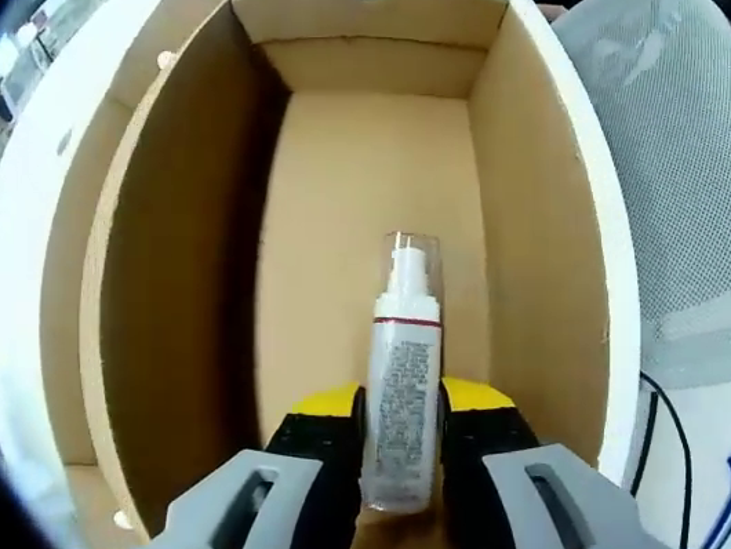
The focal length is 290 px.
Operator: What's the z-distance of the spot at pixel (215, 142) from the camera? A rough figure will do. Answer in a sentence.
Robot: Relative to the camera, the spot at pixel (215, 142) sits at a depth of 12 cm.
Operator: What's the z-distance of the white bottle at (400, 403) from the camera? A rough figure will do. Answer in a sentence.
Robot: Relative to the camera, the white bottle at (400, 403) sits at a depth of 10 cm.
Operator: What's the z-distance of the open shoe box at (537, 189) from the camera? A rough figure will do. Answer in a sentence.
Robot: Relative to the camera, the open shoe box at (537, 189) sits at a depth of 10 cm.
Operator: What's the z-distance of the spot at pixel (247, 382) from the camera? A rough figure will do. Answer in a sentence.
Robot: Relative to the camera, the spot at pixel (247, 382) sits at a depth of 14 cm.
